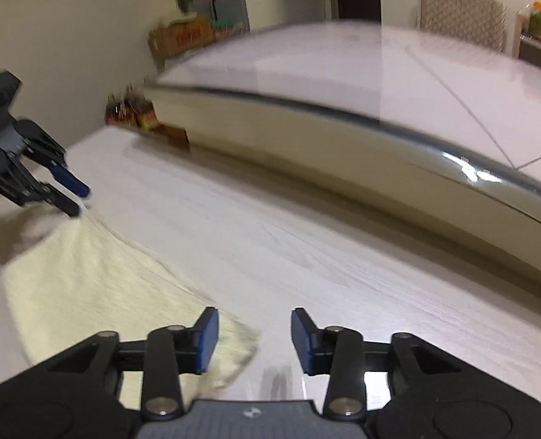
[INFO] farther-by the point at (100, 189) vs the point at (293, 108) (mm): 86
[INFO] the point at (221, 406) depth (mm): 53
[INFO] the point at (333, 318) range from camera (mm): 246
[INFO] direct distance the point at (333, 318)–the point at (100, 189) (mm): 390
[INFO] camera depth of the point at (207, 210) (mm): 366
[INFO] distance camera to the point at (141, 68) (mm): 2075
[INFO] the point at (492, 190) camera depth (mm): 233
